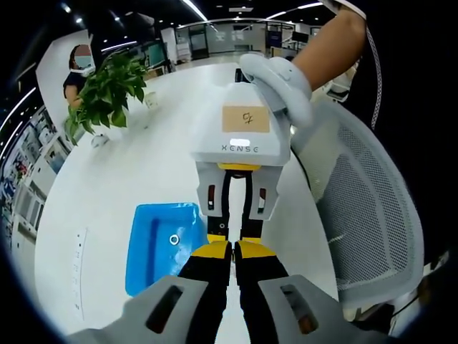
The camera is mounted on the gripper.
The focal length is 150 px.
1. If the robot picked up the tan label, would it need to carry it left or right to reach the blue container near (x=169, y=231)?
left
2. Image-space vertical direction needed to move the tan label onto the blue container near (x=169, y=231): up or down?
down
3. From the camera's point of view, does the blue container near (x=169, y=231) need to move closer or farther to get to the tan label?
closer
